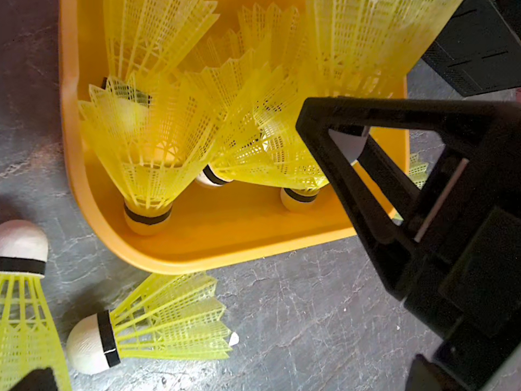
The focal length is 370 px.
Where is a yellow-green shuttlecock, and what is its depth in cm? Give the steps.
Location: (159, 17)
Endpoints: (103, 13), (214, 10)
Span in pixels = √((214 - 103)² + (13 - 10)²) = 111 px
Real span ≈ 5.5 cm
Distance = focal length × real span / span in pixels = 370 × 5.5 / 111 = 18.3 cm
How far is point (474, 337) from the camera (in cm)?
9.5
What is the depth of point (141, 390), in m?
0.220
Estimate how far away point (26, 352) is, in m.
0.147
